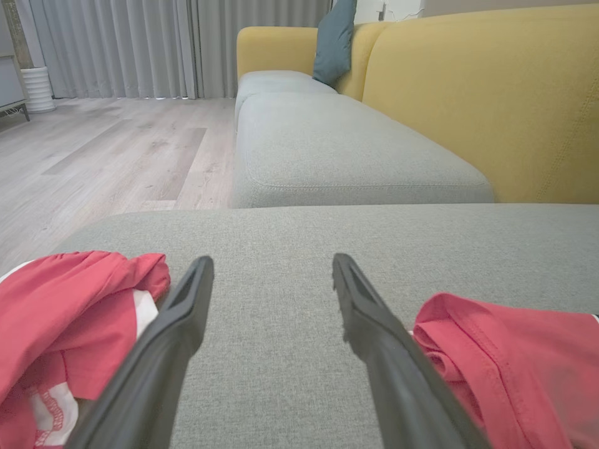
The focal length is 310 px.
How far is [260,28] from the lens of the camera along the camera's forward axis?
256.3cm

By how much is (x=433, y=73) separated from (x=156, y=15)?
319.9 centimetres

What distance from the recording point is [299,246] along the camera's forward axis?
13.82 inches

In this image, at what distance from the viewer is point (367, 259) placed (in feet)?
1.081

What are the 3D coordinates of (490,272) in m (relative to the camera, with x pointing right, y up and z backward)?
(0.192, -0.049, -0.321)

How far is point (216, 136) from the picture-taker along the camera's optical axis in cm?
210.4

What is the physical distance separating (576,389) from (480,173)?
0.662 metres

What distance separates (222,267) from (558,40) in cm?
76.7

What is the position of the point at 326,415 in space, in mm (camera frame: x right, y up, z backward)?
(18, -122, -190)

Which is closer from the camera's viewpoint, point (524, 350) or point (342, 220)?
point (524, 350)

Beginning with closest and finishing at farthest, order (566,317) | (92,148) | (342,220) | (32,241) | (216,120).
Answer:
(566,317) → (342,220) → (32,241) → (92,148) → (216,120)

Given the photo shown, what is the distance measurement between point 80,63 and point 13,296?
399.8 centimetres

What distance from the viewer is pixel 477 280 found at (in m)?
0.309

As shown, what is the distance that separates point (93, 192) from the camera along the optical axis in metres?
1.261

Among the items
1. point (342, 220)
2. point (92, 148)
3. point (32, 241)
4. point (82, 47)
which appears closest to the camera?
point (342, 220)

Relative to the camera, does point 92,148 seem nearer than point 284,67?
Yes

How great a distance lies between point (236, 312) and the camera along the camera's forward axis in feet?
0.839

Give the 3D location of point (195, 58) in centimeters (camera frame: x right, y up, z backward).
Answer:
(-112.1, 179.4, -325.8)

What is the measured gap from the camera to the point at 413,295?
0.285 metres

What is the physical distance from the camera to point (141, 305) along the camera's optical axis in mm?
220

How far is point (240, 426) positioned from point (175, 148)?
74.95 inches

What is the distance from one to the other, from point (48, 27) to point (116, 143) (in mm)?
2259

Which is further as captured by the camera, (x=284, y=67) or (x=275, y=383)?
(x=284, y=67)
